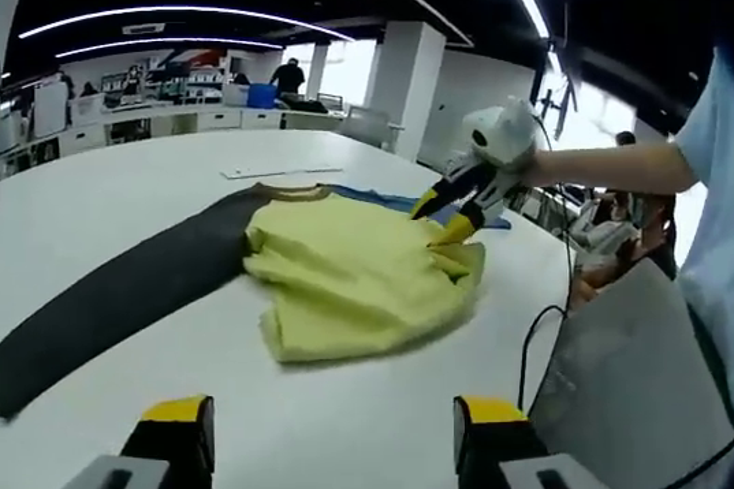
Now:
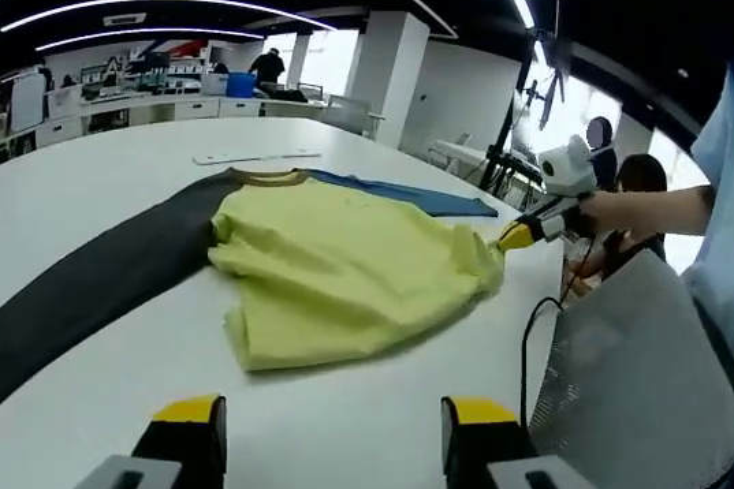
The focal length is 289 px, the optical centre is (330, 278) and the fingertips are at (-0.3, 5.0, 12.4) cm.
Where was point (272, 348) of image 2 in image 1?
[302, 343]
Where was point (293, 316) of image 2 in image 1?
[318, 317]
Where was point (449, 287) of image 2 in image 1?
[455, 293]
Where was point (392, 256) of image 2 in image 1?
[406, 266]
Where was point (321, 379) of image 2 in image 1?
[345, 370]
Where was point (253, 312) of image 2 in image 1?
[285, 313]
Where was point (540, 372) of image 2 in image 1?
[540, 373]
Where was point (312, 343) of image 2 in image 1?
[336, 340]
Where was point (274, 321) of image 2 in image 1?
[303, 321]
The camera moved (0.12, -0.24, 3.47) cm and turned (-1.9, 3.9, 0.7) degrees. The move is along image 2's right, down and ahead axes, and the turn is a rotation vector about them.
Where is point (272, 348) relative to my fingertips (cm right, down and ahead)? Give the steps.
Match in image 1: (302, 343)
Lens distortion: too large to triangulate
Depth ≈ 17.2 cm
Right of the camera ≈ -3.6 cm
Down from the camera ≈ 4.3 cm
From the fingertips = (right, down, depth) − fingertips = (-3.6, 4.3, 17.2) − (-0.3, 5.0, 12.4) = (-3.3, -0.7, 4.8) cm
Would the fingertips close on that exact spot? no
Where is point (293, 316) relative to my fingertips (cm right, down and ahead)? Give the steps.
Match in image 1: (318, 317)
Lens distortion: small
With the camera's turn undone = (318, 317) rotated by (1.9, -3.9, -0.7) degrees = (299, 308)
Shift in y = 308 − 316 = -8 px, too small to triangulate
Depth ≈ 20.2 cm
Right of the camera = (x − centre x) × depth ÷ focal length = (293 − 330) × 20.2 ÷ 289 = -2.6 cm
Down from the camera = (y − centre y) × depth ÷ focal length = (316 − 278) × 20.2 ÷ 289 = 2.7 cm
From the fingertips = (right, down, depth) − fingertips = (-2.6, 2.7, 20.2) − (-0.3, 5.0, 12.4) = (-2.3, -2.3, 7.8) cm
Would the fingertips close on that exact spot? no
